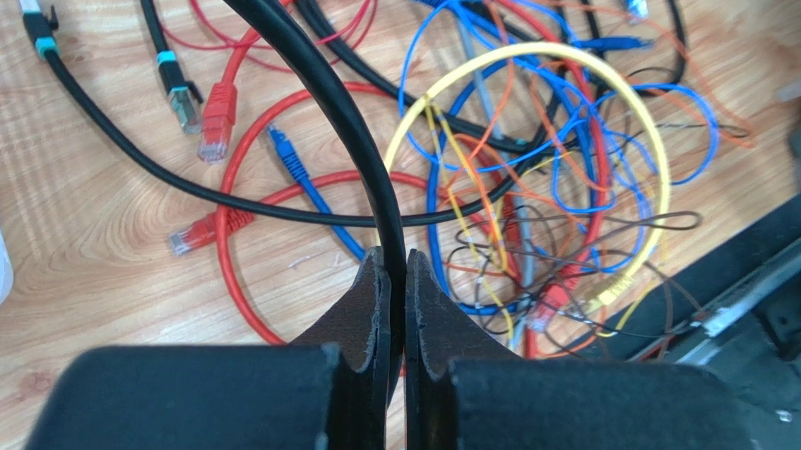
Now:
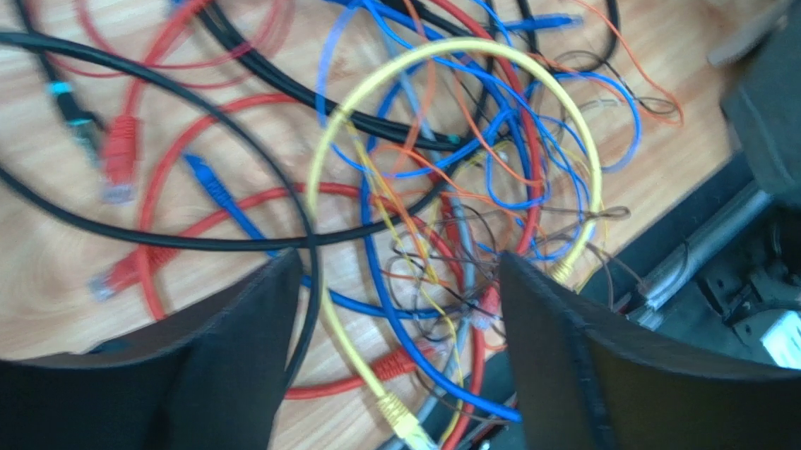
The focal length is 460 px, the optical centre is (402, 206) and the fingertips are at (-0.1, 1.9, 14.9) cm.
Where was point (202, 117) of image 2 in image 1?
[288, 96]
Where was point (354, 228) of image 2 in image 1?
[422, 215]
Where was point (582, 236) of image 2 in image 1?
[643, 250]
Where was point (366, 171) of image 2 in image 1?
[438, 162]
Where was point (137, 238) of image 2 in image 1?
[220, 199]
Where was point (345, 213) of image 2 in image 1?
[409, 203]
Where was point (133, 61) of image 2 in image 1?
[232, 39]
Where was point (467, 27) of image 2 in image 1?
[545, 39]
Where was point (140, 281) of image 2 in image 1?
[215, 242]
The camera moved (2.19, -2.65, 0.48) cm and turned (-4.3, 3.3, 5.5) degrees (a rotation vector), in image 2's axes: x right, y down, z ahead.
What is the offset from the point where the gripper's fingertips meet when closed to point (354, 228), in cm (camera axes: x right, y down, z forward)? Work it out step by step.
Match in image 1: (422, 215)
Lens distortion: small
Corrected for the turn = (422, 215) rotated by (4.3, -3.3, -5.5) degrees = (395, 180)
Disparity in y = 180 − 228 = -48 px
Pixels from centre = 180 − 206 = -26 px
Depth = (focal length × move down − pixels from centre × move ahead) ÷ disparity = (460 × (-2.65) − (-26) × 0.48) ÷ (-48) = (-1219 − (-12.48)) ÷ (-48) = -1206.52 ÷ (-48) = 25.1 cm
Right of the camera = (x − centre x) × depth ÷ focal length = (354 − 402) × 25.1 ÷ 460 = -2.6 cm
Down from the camera = (y − centre y) × depth ÷ focal length = (228 − 206) × 25.1 ÷ 460 = 1.2 cm
Offset = (right, down, depth) − fingertips = (-2.6, 1.2, 25.1) − (-0.1, 1.9, 14.9) = (-2.5, -0.7, 10.2) cm
Would the fingertips close on that exact spot? no
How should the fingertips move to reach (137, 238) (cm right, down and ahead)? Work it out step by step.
Match in image 1: (220, 199)
Lens distortion: small
Corrected for the turn = (220, 199) rotated by (4.3, -3.3, -5.5) degrees = (187, 183)
Disparity in y = 183 − 238 = -55 px
Pixels from centre = 183 − 206 = -23 px
Depth = (focal length × move down − pixels from centre × move ahead) ÷ disparity = (460 × (-2.65) − (-23) × 0.48) ÷ (-55) = (-1219 − (-11.04)) ÷ (-55) = -1207.96 ÷ (-55) = 22.0 cm
Right of the camera = (x − centre x) × depth ÷ focal length = (137 − 402) × 22.0 ÷ 460 = -12.7 cm
Down from the camera = (y − centre y) × depth ÷ focal length = (238 − 206) × 22.0 ÷ 460 = 1.5 cm
Offset = (right, down, depth) − fingertips = (-12.7, 1.5, 22.0) − (-0.1, 1.9, 14.9) = (-12.6, -0.4, 7.1) cm
Would the fingertips close on that exact spot? no
